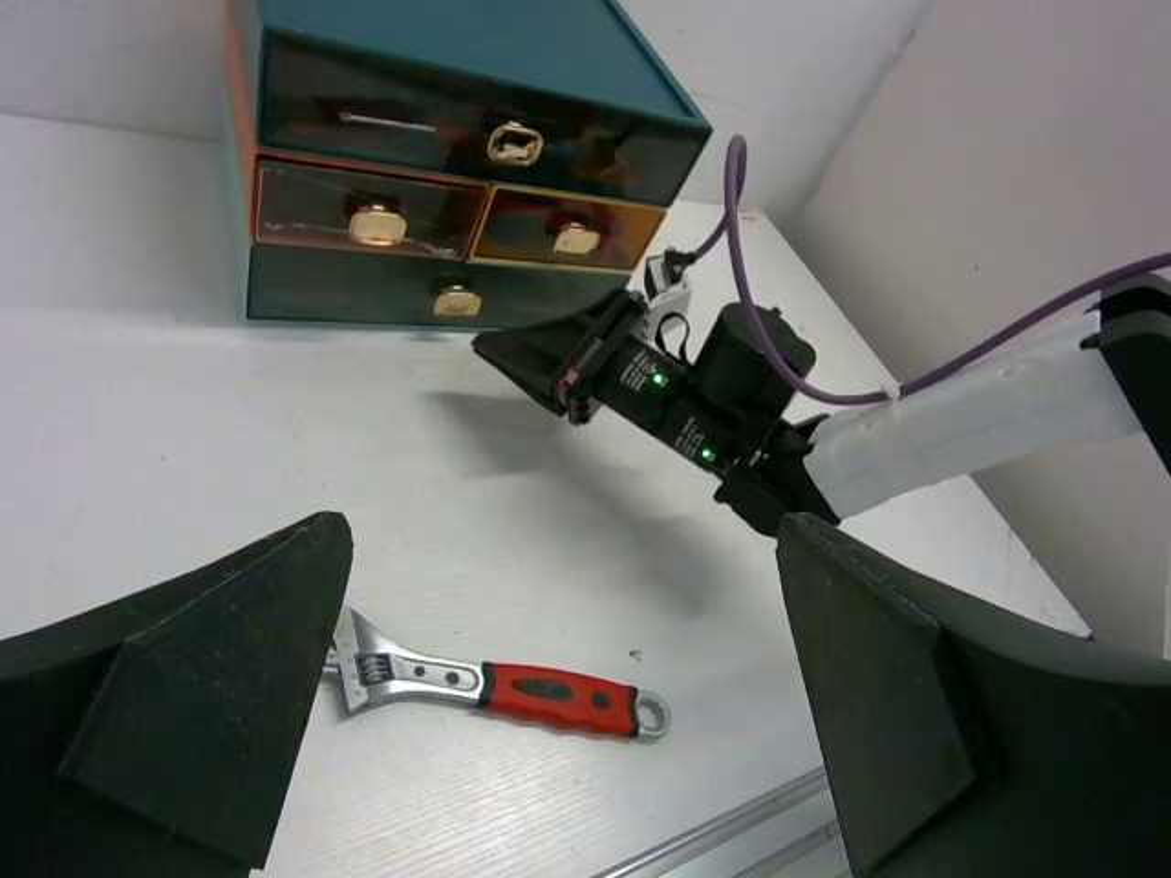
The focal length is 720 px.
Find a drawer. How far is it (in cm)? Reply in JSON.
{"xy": [311, 205], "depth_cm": 48.8}
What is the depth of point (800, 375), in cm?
44.6
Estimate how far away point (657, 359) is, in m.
0.493
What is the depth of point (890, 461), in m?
0.431
